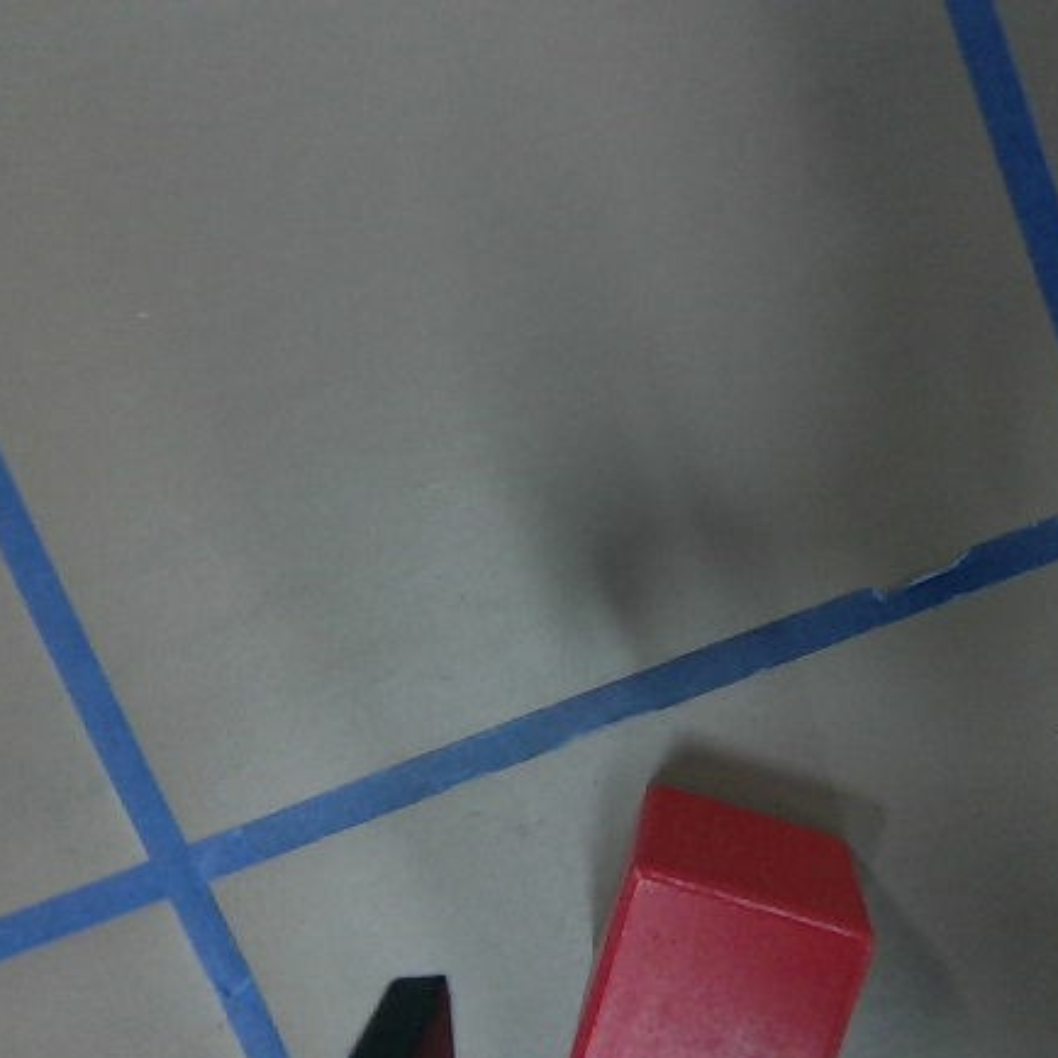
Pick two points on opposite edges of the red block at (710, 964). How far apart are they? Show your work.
Physical span ≈ 4.9 cm
Edges: (608, 934), (851, 1006)
Span in pixels = √((851 − 608)² + (1006 − 934)²) = 253 px
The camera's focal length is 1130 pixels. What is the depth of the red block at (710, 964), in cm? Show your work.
Distance = focal length × physical span / span in pixels = 1130 × 4.9 / 253 = 21.9 cm
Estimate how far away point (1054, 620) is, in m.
0.253
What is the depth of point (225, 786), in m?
0.261
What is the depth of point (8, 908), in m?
0.266
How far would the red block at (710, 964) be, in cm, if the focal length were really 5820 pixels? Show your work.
Distance = focal length × physical span / span in pixels = 5820 × 4.9 / 253 = 112.7 cm
